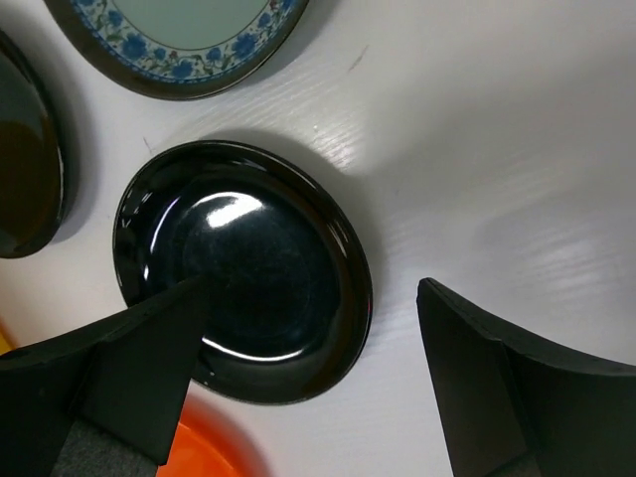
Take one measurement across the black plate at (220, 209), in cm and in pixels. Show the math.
Real size ~ 14.4 cm
Edge pixels: (150, 162), (342, 376)
Size in pixels = sqrt((342 - 150)**2 + (376 - 162)**2) = 288 px
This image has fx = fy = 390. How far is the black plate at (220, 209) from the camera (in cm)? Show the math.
Distance from the camera = focal length * real size / size in pixels = 390 * 14.4 / 288 = 19.5 cm
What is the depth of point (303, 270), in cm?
19.9
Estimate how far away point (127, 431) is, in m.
0.090
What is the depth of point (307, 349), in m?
0.210
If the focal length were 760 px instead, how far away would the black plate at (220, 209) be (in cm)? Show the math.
Distance from the camera = focal length * real size / size in pixels = 760 * 14.4 / 288 = 38.0 cm
